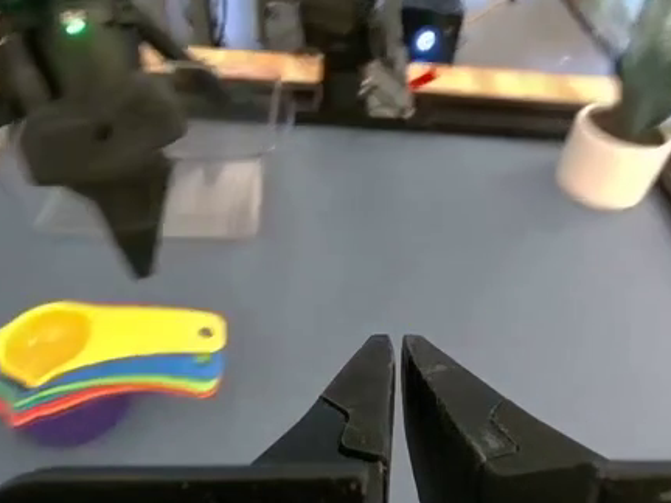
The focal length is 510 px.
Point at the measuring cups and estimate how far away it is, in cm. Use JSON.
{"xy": [98, 370], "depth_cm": 29.2}
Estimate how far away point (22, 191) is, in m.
0.49
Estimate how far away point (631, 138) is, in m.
0.51
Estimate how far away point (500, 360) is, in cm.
39.2
